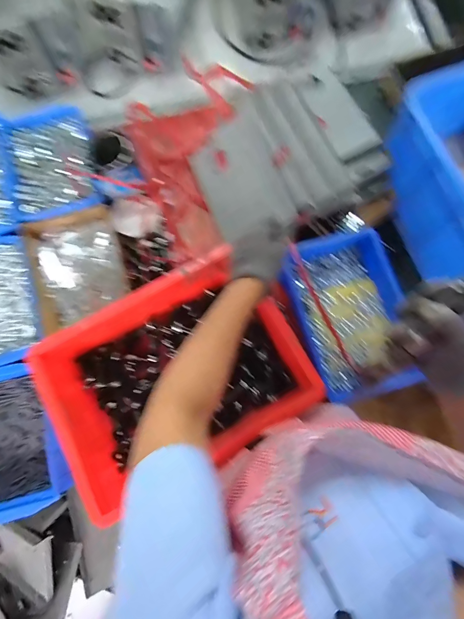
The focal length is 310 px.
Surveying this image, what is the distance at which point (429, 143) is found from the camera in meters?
0.521

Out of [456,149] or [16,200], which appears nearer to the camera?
[16,200]

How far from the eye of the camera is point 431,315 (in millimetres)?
325

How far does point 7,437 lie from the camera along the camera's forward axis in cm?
60.2

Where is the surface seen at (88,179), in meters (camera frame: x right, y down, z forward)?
(-0.305, -0.276, 0.653)

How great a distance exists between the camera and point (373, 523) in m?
0.190

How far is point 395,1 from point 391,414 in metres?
1.114

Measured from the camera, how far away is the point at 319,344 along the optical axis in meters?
0.622

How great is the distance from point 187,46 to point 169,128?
0.279m

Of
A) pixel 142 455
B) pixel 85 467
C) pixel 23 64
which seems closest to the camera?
pixel 142 455

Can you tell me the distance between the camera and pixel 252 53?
0.792 meters

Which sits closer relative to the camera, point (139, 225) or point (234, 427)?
point (234, 427)

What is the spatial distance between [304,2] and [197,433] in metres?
1.004

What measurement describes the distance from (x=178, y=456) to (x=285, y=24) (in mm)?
967

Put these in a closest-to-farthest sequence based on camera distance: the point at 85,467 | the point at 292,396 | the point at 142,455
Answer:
1. the point at 142,455
2. the point at 85,467
3. the point at 292,396

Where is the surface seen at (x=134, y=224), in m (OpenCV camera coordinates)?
(-0.215, -0.187, 0.676)

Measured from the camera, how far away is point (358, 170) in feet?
2.104

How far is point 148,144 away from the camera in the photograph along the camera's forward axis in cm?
72.5

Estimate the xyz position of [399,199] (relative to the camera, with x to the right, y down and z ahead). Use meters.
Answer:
(0.357, -0.234, 0.653)

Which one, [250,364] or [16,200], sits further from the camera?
[16,200]

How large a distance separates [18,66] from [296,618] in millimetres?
1087

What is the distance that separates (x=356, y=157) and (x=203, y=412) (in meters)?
0.588

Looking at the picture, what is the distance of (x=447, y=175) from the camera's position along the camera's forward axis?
1.714 feet
